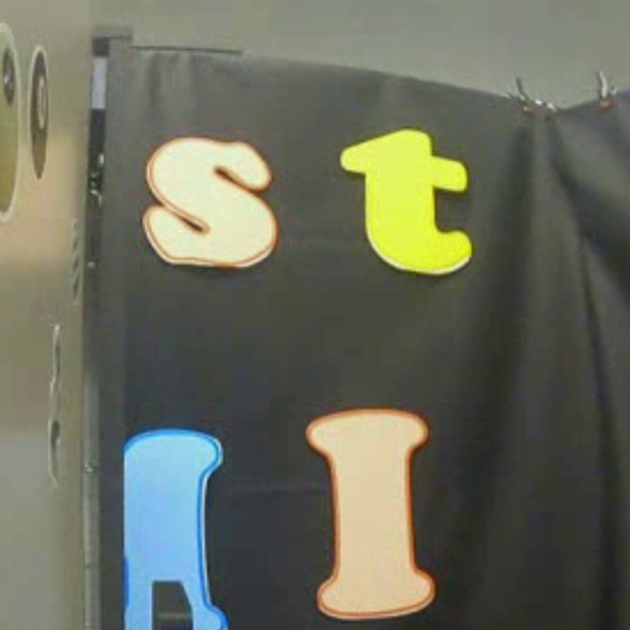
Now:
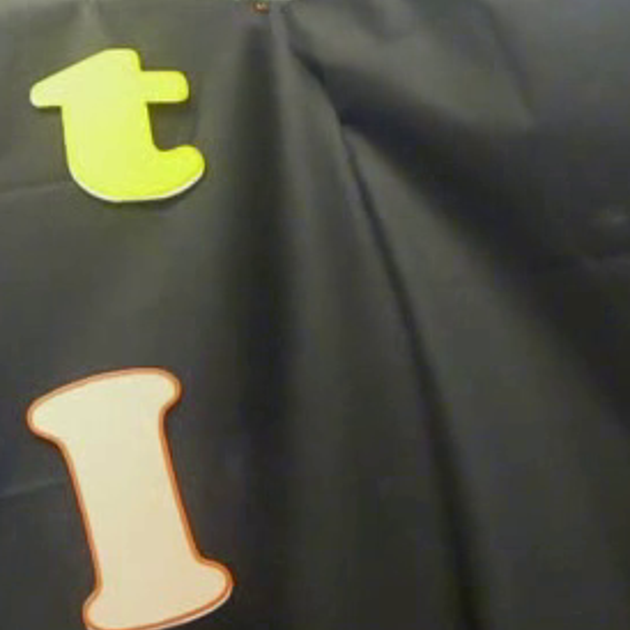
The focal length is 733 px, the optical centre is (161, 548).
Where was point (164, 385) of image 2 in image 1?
[416, 428]
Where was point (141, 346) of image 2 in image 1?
[402, 392]
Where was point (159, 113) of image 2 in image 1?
[442, 198]
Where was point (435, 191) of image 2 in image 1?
out of view
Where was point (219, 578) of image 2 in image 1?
[426, 586]
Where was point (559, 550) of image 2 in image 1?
out of view
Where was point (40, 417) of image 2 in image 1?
[317, 433]
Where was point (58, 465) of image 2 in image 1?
[324, 474]
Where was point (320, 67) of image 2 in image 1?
[572, 183]
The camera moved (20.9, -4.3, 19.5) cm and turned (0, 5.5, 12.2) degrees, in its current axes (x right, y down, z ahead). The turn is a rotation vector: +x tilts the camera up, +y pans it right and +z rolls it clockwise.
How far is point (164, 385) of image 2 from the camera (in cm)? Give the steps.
In image 1: (416, 428)
Lens distortion: too large to triangulate
Estimated depth ≈ 80.3 cm
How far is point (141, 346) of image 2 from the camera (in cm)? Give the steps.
In image 1: (402, 392)
Lens distortion: too large to triangulate
Estimated depth ≈ 80.4 cm
